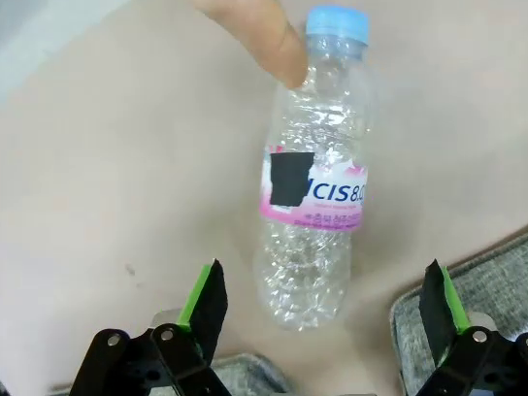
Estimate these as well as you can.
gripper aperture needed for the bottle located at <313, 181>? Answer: Probably around 49 millimeters.
